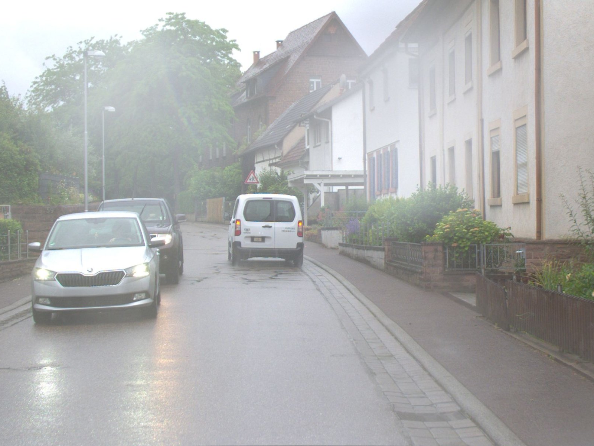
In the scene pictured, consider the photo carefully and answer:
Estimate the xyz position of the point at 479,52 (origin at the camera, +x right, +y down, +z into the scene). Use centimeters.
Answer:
(425, -394, 2964)

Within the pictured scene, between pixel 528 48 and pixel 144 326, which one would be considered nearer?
pixel 144 326

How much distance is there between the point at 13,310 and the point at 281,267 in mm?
12101

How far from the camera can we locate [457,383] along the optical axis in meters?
10.8

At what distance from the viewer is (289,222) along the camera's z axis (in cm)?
3073

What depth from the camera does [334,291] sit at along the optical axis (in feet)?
73.8

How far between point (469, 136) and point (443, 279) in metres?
10.1

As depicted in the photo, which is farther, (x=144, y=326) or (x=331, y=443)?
(x=144, y=326)

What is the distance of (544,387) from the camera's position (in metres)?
10.5

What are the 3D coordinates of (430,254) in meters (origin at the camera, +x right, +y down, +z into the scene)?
(2.39, 0.55, 22.70)

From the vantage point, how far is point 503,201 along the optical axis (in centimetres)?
2602

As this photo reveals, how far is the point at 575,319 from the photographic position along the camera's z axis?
11.4 m

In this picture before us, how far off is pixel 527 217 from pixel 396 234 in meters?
6.03

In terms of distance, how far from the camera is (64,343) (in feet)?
47.0

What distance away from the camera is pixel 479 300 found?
64.5 ft

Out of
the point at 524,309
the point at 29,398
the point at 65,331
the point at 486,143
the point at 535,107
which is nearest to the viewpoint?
the point at 29,398

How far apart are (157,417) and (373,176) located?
43.9 meters

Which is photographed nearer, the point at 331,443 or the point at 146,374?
the point at 331,443

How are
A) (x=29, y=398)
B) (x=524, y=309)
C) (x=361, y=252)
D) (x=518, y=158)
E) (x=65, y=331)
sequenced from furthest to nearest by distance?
(x=361, y=252), (x=518, y=158), (x=65, y=331), (x=524, y=309), (x=29, y=398)

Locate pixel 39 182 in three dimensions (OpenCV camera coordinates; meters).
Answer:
(-7.36, -1.16, 36.34)

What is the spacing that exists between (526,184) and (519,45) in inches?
107

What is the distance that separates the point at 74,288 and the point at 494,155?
12.8 metres

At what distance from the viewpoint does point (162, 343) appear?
555 inches
